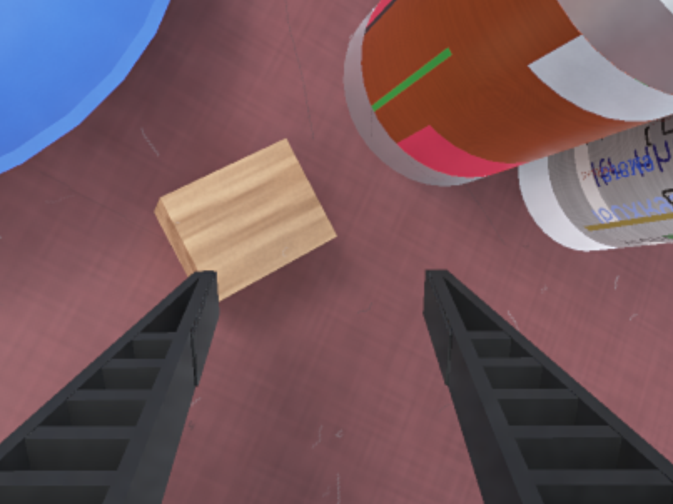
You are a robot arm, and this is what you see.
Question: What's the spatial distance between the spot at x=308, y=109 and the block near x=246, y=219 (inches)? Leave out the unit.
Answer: 2.0

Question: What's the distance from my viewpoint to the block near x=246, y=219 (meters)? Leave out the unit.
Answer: 0.151

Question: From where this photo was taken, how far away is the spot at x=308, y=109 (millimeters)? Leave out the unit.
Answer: 185

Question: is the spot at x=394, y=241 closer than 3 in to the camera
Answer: Nope

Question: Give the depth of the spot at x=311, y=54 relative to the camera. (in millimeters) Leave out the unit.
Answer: 187

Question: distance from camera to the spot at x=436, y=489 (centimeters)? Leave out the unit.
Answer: 19.0

